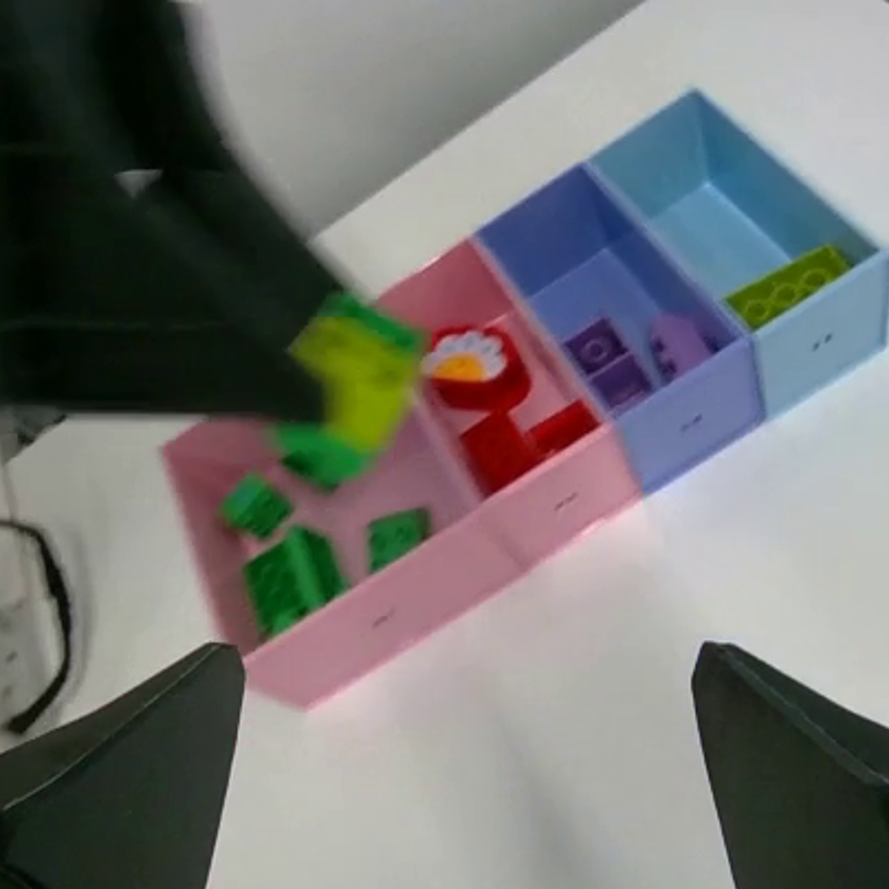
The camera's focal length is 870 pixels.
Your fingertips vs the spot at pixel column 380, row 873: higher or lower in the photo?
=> The fingertips are higher in the photo.
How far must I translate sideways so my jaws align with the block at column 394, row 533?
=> 44 mm to the left, roughly.
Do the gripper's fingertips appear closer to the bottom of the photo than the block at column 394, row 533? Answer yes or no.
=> Yes.
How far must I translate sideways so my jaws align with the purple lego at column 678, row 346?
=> 109 mm to the right, roughly.
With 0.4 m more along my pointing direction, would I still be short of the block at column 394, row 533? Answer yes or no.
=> no
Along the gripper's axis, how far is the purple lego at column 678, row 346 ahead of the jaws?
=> 295 mm in the pointing direction.
